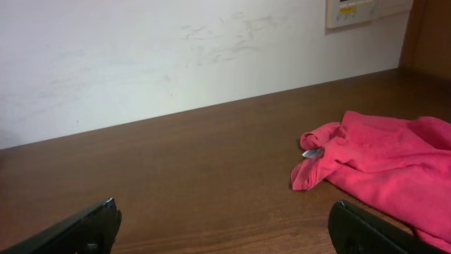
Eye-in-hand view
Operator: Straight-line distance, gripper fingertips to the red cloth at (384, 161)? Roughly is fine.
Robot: The Euclidean distance from the gripper fingertips to the red cloth at (384, 161) is 12 inches.
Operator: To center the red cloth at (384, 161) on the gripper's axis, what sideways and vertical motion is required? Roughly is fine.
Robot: The in-plane displacement from the gripper axis to the red cloth at (384, 161) amounts to 9 inches to the right and 4 inches down.
